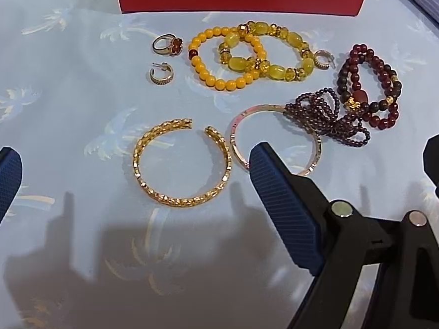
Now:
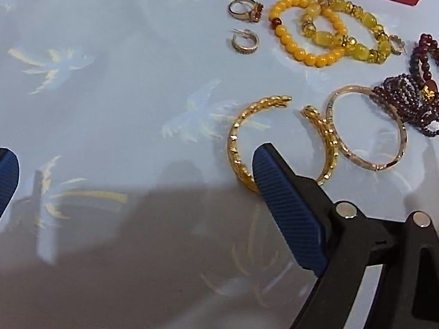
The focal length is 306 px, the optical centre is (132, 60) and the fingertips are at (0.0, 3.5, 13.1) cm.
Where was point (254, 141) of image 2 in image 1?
[158, 158]
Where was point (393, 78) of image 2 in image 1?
[309, 94]
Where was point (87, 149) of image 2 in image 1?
[30, 165]
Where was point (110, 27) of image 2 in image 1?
[55, 68]
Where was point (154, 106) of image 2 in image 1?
[81, 131]
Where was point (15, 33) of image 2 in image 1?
out of view
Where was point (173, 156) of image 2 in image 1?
[91, 169]
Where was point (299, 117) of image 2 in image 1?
[202, 136]
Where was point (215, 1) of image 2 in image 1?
[143, 39]
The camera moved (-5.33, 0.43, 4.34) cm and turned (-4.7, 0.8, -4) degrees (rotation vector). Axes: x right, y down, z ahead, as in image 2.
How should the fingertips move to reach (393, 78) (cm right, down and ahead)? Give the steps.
In image 1: (309, 94)
Lens distortion: too large to triangulate
Estimated depth ≈ 15.0 cm
Right of the camera ≈ 17.5 cm
Down from the camera ≈ 1.2 cm
From the fingertips = (right, down, depth) - fingertips = (17.5, 1.2, 15.0) - (0.0, 3.5, 13.1) = (17.5, -2.3, 1.9) cm
Between the fingers? no
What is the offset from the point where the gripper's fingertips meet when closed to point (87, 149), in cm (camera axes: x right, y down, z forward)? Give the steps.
In image 1: (30, 165)
Lens distortion: too large to triangulate
Estimated depth ≈ 15.1 cm
Right of the camera = (x - centre x) * depth / focal length = (87 - 132) * 15.1 / 306 = -2.2 cm
Down from the camera = (y - centre y) * depth / focal length = (149 - 60) * 15.1 / 306 = 4.4 cm
From the fingertips = (right, down, depth) - fingertips = (-2.2, 4.4, 15.1) - (0.0, 3.5, 13.1) = (-2.2, 0.9, 2.0) cm
Between the fingers? no
